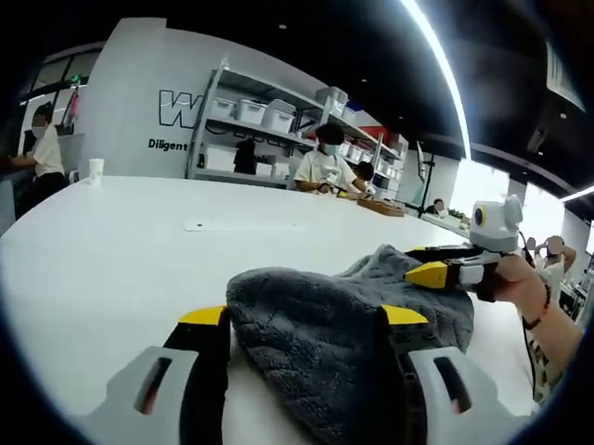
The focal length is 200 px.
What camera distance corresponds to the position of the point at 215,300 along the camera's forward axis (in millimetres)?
166

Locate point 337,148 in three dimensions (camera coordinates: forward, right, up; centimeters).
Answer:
(165.1, 33.2, 65.2)

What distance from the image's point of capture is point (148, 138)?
5.428 ft

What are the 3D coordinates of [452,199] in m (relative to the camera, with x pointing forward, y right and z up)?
(4.091, 4.097, 0.590)

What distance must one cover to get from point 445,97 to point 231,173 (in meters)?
3.560

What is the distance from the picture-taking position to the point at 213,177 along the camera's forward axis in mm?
2304

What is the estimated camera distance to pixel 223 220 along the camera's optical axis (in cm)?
39.1

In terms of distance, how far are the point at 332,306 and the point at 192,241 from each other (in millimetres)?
239

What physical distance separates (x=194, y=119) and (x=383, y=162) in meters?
3.496

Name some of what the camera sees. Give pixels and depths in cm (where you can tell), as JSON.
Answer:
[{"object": "thin paper strip", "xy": [218, 225], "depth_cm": 35.6}, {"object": "white table", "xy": [121, 250]}, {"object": "grey herringbone towel", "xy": [334, 320], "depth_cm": 11.4}, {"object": "white cup", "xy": [96, 170]}]

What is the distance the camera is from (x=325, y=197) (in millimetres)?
1261

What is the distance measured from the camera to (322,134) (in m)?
1.564

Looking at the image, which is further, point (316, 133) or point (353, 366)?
point (316, 133)

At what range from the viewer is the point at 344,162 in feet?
5.728

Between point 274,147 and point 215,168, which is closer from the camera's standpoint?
point 215,168

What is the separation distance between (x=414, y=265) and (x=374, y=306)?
12.4 cm

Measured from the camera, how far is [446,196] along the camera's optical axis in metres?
4.203

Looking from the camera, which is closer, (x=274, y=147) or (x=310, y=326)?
(x=310, y=326)
